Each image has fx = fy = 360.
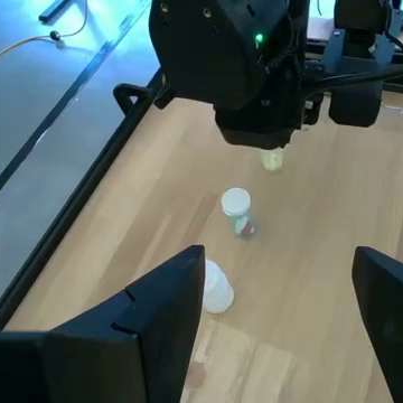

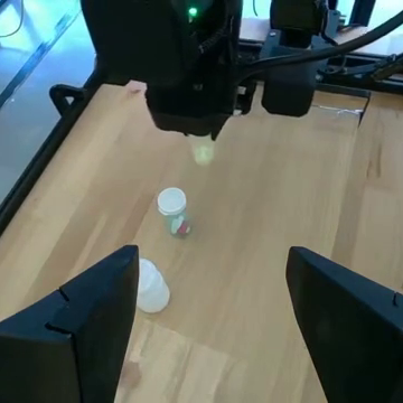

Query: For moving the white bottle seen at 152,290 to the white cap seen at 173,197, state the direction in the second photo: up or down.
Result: Up.
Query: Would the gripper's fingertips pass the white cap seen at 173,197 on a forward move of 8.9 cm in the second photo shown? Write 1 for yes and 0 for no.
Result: 0
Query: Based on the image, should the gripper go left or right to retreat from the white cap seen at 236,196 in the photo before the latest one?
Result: Right.
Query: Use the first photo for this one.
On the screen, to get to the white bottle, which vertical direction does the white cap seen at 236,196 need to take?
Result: Down.
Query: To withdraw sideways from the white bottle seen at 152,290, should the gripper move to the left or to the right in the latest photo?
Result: Right.
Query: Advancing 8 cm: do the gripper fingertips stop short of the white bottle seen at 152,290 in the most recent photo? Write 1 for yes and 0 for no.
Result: 1
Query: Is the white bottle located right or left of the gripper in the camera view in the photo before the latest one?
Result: Left.
